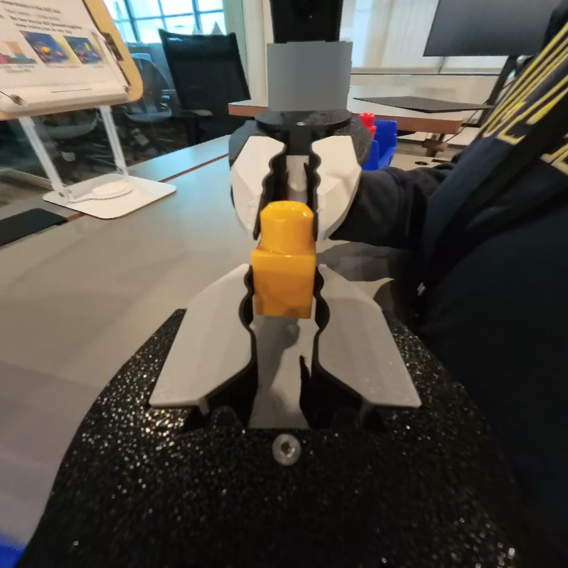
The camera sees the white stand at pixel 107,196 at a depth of 18.5 in.
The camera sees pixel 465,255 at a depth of 6.5 in.
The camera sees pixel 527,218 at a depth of 4.8 in.
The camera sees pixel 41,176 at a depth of 98.4 in.
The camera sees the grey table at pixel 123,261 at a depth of 13.0 in.
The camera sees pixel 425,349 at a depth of 3.1 in.
